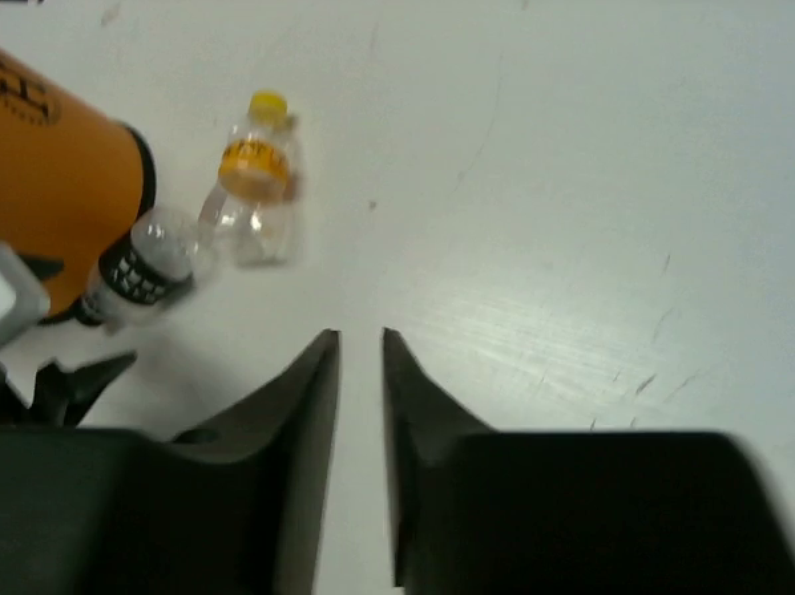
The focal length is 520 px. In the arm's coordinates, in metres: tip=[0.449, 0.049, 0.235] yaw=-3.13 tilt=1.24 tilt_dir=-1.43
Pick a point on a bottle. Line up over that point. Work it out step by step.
Bottle: at (245, 210)
Going straight down, the gripper lands at: (493, 410)
Error right in the picture ≈ -0.188 m
Error up in the picture ≈ 0.163 m
Picture right, in the arm's axes = (cos(yaw), sin(yaw)) = (cos(-3.13), sin(-3.13)) = (-1.000, -0.012)
Picture up, in the arm's axes = (-sin(yaw), cos(yaw)) = (0.012, -1.000)
Move = error right * picture right + error up * picture up = -0.188 * (-1.000, -0.012) + 0.163 * (0.012, -1.000) = (0.190, -0.161) m
Target = tip + move = (0.449, 0.049) + (0.190, -0.161) = (0.639, -0.112) m
Distance to move = sqrt(0.190^2 + (-0.161)^2) = 0.249 m
Lined up before moving (within 0.02 m)? 0.249 >= 0.02, so no
